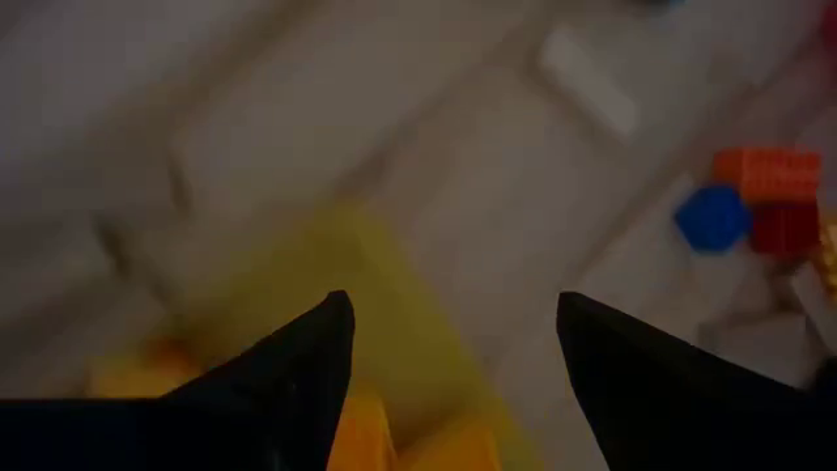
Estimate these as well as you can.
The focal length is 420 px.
To grasp the small blue block, the gripper must open about 1.6 in.
